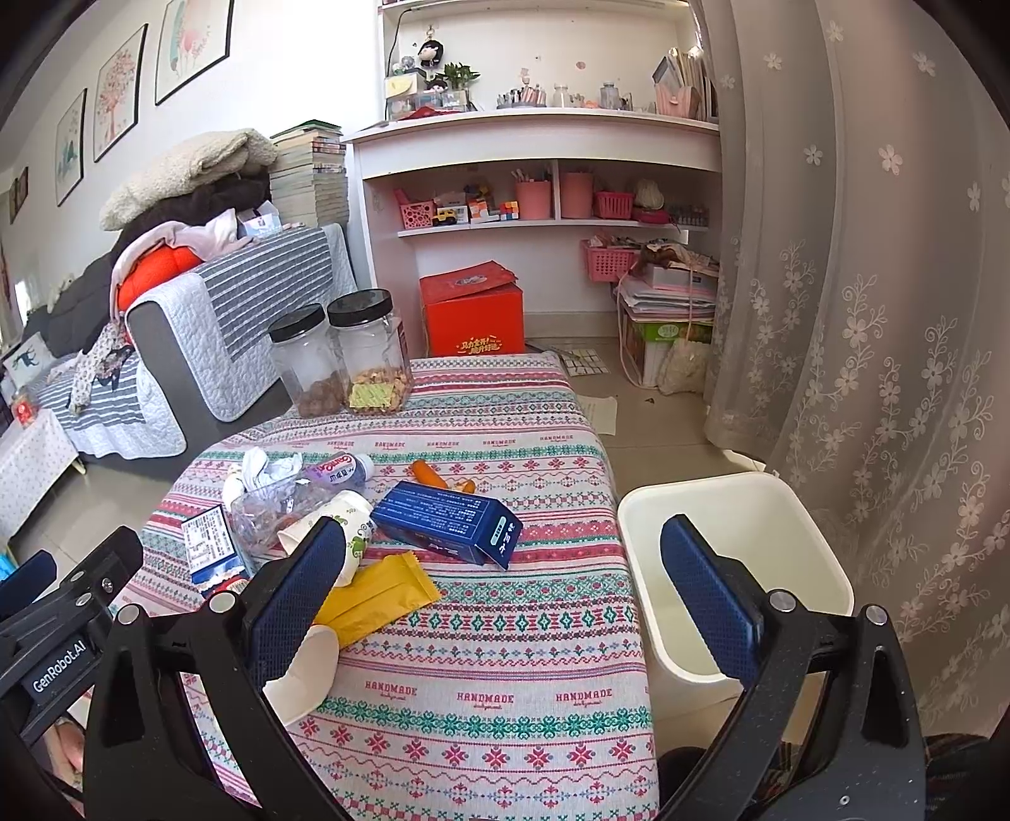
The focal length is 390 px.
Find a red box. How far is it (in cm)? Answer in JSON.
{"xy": [471, 306], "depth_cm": 97.0}
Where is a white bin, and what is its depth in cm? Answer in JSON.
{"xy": [752, 517], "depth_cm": 40.2}
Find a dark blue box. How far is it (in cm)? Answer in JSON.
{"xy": [464, 525], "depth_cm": 32.3}
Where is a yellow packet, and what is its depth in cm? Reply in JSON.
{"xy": [391, 588], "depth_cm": 29.9}
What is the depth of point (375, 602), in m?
0.287
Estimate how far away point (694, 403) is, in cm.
97.8
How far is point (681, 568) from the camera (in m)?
0.092
